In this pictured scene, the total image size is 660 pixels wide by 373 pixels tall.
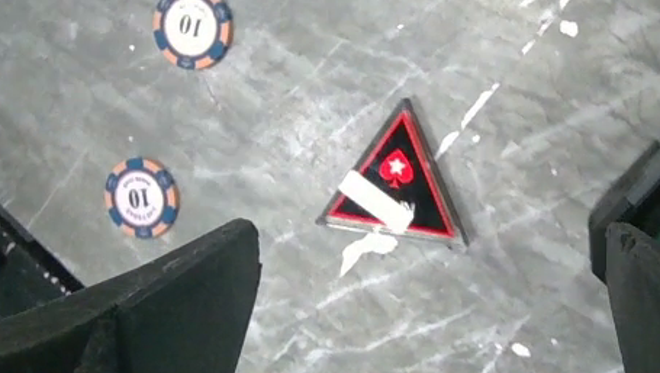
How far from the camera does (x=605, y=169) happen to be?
0.25 metres

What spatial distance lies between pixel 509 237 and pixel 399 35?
0.10 m

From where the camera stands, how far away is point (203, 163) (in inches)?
12.68

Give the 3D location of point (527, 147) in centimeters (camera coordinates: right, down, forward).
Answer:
(8.4, -1.7, 26.0)

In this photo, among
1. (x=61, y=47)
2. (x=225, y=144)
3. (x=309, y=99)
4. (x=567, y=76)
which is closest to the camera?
(x=567, y=76)

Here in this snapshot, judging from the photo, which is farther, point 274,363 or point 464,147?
point 274,363

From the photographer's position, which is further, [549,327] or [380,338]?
[380,338]

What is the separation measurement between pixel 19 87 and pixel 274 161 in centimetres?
14.6

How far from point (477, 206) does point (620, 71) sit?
3.30 inches

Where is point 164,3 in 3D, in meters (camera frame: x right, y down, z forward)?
(-0.076, -0.087, 0.313)

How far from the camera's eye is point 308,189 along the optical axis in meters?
0.30

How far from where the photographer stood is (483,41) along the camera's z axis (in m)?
0.26

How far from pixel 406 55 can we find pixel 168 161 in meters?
0.13

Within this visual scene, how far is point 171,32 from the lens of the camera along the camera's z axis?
31.4 cm

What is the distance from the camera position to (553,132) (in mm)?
255

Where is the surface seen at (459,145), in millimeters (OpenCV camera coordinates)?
(57, -18, 272)

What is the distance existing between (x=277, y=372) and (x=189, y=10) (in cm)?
17.9

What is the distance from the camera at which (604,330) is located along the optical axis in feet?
0.85

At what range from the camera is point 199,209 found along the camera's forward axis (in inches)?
12.89

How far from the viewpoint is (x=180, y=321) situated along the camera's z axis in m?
0.12

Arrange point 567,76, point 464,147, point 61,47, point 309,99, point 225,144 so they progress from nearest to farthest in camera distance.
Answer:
point 567,76 < point 464,147 < point 309,99 < point 225,144 < point 61,47

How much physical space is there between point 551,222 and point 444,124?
6.4 centimetres

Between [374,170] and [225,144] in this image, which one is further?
[225,144]
